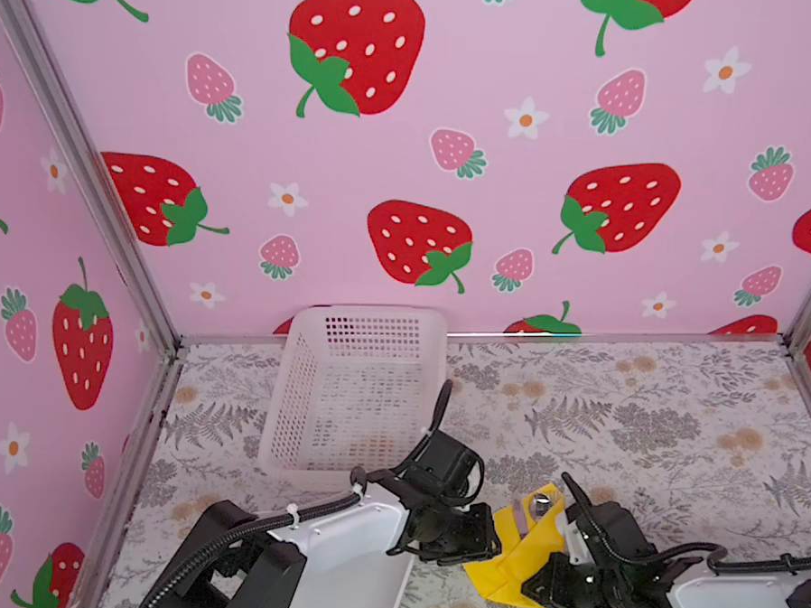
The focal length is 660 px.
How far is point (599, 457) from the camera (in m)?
1.077
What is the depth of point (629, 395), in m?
1.166
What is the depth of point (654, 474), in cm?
105.4
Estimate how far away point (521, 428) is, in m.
1.118
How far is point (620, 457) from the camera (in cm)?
107.8
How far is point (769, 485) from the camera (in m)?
1.041
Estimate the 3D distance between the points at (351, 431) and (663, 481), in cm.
51.1
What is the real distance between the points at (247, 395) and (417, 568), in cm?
45.4
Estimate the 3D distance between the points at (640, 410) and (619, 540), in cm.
44.8
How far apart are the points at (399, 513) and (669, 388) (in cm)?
69.5
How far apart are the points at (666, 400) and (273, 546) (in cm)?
83.6
